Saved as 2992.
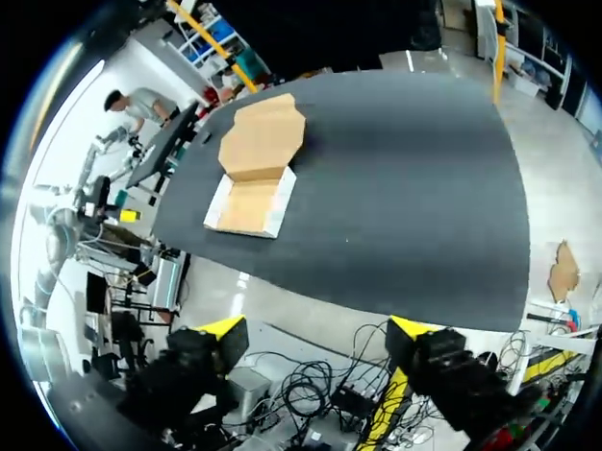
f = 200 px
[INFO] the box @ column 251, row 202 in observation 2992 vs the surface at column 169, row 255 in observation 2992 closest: box @ column 251, row 202 in observation 2992
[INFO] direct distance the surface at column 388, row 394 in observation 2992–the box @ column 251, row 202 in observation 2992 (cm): 102.5
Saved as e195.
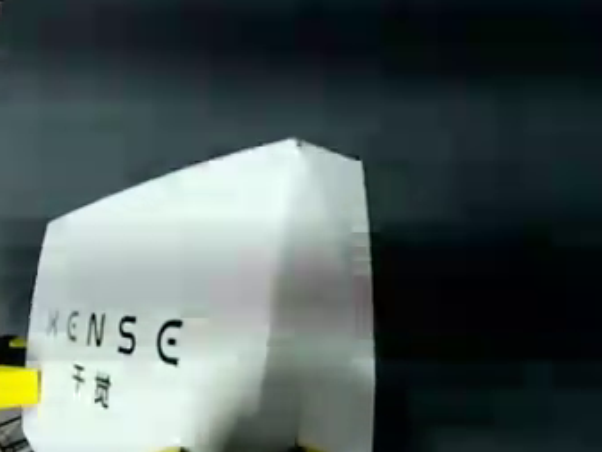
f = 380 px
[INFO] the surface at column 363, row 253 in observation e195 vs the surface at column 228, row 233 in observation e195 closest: surface at column 228, row 233 in observation e195
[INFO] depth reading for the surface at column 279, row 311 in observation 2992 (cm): 113.3
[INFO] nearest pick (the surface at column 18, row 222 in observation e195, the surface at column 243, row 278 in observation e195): surface at column 243, row 278 in observation e195
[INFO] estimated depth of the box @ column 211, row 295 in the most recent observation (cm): 10.2
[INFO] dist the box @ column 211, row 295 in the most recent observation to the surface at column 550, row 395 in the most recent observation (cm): 12.5
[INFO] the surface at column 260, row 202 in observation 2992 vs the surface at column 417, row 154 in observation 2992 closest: surface at column 417, row 154 in observation 2992
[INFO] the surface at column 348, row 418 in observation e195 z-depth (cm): 11.5
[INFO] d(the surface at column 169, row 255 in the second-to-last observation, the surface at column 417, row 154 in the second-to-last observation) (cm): 203.8
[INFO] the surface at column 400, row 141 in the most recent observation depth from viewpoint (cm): 13.5
